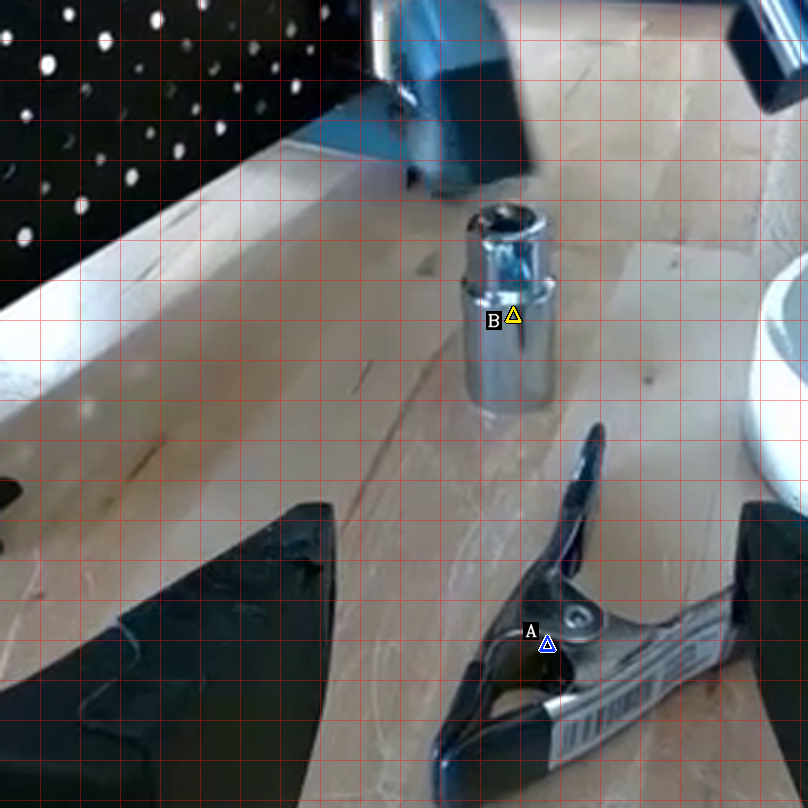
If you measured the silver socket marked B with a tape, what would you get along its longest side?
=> roughly 6.1 cm
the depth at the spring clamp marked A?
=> roughly 19.7 cm
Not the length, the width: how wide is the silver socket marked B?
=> roughly 2.6 cm
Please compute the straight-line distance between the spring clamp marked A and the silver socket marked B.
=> roughly 9.9 cm
